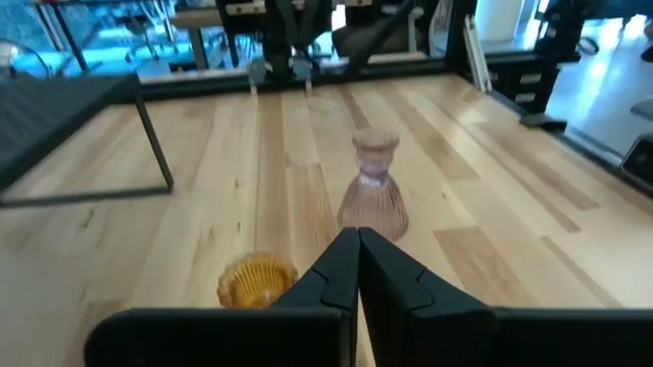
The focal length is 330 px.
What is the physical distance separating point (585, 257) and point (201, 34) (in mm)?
2016

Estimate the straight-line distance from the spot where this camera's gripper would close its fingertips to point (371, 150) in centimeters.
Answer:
17.6

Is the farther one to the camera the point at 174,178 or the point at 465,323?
the point at 174,178

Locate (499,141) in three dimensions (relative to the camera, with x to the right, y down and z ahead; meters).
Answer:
(0.242, -0.066, 0.465)

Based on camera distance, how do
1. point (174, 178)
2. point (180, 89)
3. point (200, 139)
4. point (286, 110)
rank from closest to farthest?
1. point (174, 178)
2. point (200, 139)
3. point (286, 110)
4. point (180, 89)

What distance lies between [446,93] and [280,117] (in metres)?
0.319

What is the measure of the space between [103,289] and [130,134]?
1.108 ft

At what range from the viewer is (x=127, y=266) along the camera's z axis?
0.985ft

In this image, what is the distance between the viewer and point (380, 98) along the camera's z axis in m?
0.621

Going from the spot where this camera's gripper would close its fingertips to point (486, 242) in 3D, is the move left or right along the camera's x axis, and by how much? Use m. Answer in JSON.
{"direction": "right", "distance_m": 0.137}

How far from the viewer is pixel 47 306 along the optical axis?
26.8cm

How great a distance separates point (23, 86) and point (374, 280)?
1.244ft

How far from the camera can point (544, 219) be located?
329 millimetres

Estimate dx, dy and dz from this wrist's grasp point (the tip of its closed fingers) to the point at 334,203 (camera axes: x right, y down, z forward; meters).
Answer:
(-0.004, -0.002, 0.256)

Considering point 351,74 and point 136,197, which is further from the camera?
point 351,74

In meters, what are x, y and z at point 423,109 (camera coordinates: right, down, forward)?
(0.163, -0.134, 0.567)

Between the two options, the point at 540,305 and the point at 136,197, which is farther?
the point at 136,197

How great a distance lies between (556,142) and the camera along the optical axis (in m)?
0.455

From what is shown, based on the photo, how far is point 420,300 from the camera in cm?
6.1

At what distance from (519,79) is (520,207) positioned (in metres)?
0.522

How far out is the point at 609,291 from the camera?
259 mm

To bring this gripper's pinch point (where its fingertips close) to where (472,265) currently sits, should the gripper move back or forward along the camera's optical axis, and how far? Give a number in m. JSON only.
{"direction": "forward", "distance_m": 0.176}

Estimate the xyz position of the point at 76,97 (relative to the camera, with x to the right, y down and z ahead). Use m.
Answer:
(-0.207, -0.074, 0.267)

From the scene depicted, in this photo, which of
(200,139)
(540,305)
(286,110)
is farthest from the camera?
(286,110)

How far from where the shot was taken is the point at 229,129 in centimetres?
53.3

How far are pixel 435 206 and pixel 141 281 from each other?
0.959ft

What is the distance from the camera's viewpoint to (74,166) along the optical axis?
455 millimetres
